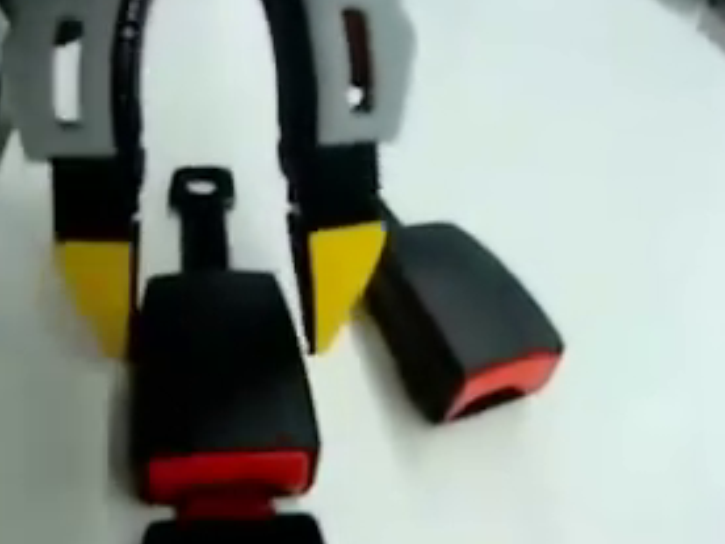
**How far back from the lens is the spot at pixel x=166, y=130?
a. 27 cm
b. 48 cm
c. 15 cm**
a

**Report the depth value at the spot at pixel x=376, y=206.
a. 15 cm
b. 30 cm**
a

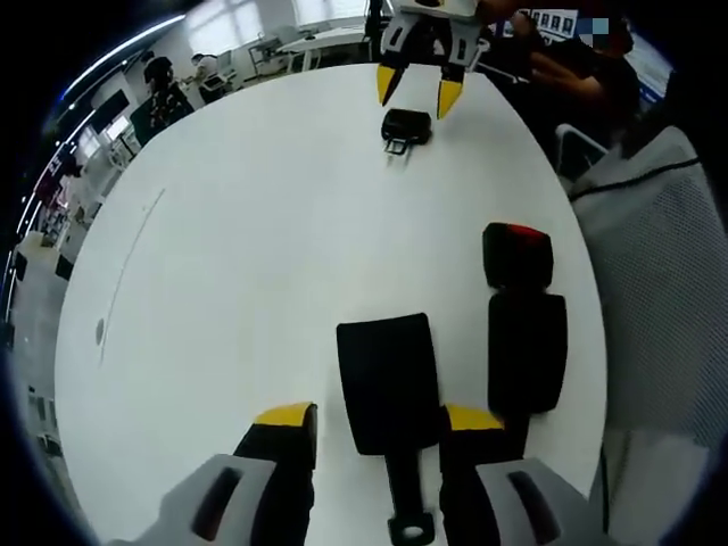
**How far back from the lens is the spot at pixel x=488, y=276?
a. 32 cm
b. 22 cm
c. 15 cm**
c

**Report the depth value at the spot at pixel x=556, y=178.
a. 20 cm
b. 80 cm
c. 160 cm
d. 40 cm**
a

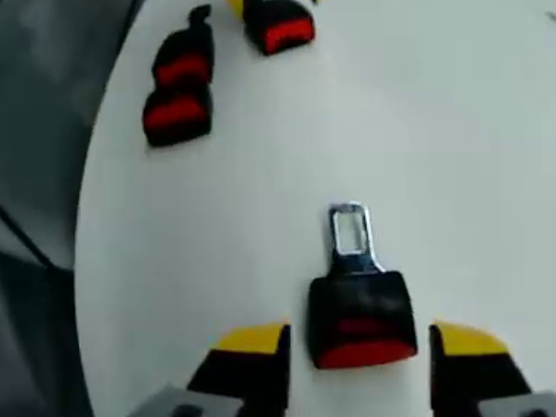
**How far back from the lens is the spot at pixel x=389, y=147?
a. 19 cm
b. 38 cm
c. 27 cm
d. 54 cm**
a

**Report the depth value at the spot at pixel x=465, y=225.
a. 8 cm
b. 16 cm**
b

